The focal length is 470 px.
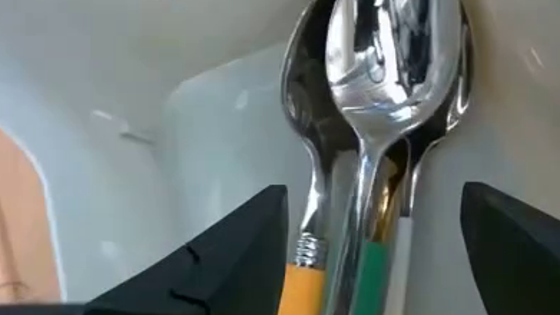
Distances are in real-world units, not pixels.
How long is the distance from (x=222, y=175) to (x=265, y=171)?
0.017 m

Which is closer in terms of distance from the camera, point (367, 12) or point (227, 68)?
point (367, 12)

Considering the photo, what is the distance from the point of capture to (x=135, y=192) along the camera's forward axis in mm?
173

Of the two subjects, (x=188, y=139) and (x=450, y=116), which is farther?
(x=188, y=139)

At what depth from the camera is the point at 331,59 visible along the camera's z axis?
0.438 ft

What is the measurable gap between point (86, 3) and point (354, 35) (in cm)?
7.7

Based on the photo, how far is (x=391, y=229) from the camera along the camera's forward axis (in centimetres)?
14.0

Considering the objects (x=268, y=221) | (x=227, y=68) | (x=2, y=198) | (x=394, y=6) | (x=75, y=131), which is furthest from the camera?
(x=2, y=198)

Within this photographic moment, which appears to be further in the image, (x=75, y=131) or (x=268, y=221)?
(x=75, y=131)

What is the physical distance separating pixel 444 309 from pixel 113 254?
107 millimetres

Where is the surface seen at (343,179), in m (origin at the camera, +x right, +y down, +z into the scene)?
(0.020, 0.007, 0.144)

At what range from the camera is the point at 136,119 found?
0.182 m

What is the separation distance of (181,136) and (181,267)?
0.409 feet

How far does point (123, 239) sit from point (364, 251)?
0.078 metres

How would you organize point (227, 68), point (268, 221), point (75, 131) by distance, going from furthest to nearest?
point (227, 68) > point (75, 131) > point (268, 221)

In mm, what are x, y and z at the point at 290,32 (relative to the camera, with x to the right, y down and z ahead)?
(4, -48, 177)

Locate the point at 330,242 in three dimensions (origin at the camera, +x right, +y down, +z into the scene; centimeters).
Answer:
(1.6, 2.6, 14.2)

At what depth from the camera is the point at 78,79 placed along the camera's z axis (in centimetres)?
15.1

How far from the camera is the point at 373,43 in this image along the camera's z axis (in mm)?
127

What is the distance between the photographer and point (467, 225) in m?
0.108

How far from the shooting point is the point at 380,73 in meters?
0.127

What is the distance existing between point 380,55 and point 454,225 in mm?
66

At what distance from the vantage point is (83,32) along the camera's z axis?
0.144m
